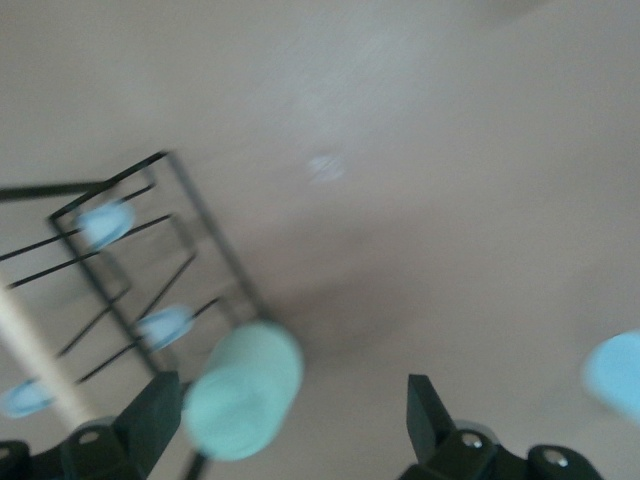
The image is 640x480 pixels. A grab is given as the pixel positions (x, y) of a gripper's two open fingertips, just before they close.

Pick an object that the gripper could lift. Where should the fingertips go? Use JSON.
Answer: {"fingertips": [[184, 398], [296, 393]]}

